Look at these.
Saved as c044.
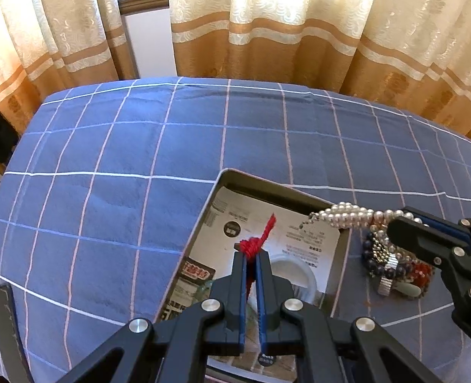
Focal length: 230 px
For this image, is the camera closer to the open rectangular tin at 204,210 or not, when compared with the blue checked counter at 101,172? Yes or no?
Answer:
yes
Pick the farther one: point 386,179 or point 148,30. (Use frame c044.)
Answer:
point 148,30
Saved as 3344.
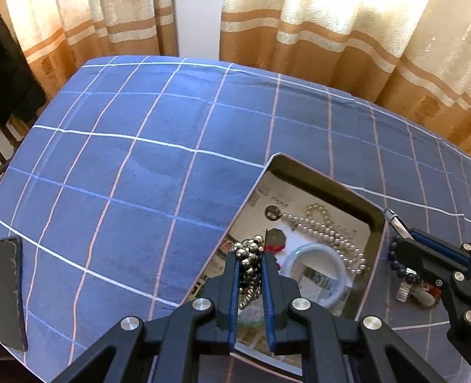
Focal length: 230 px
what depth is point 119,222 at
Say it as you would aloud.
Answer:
two hundred forty-five millimetres
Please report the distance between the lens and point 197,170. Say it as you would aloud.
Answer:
two hundred eighty-two millimetres
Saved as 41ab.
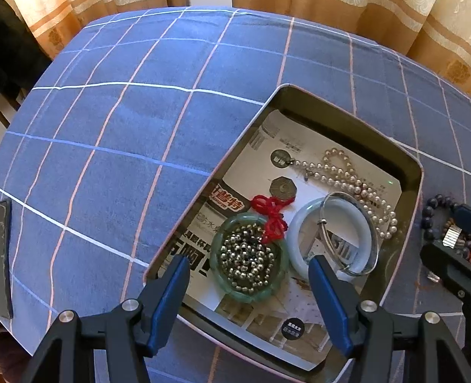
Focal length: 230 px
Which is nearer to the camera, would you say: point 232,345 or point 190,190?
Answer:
point 232,345
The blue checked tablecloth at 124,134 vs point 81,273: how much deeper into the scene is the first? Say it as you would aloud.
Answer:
forty-seven millimetres
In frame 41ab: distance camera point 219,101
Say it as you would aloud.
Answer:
two hundred thirty-two millimetres
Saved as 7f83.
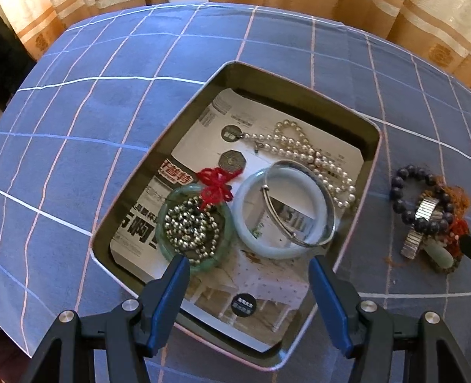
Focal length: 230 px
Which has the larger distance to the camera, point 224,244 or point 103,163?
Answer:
point 103,163
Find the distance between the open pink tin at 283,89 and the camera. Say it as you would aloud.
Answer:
one hundred eighty-nine millimetres
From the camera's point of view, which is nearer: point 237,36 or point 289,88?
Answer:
point 289,88
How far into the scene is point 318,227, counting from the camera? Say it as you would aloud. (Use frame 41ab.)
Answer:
one hundred eighty-six millimetres
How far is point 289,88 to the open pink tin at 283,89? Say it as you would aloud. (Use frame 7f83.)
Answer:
six millimetres
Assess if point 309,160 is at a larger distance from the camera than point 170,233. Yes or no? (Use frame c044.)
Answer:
yes
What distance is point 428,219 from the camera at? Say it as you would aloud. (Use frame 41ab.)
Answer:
one hundred seventy-four millimetres
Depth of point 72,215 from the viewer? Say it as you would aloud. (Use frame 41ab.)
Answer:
one hundred ninety-six millimetres
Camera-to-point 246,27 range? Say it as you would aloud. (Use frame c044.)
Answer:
four hundred ninety-five millimetres
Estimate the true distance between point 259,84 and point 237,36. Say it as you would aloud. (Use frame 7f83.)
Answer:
one hundred twenty-five millimetres
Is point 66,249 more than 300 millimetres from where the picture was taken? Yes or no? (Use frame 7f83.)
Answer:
no
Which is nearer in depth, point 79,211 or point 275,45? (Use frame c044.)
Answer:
point 79,211
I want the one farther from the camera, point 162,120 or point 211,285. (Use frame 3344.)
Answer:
point 162,120
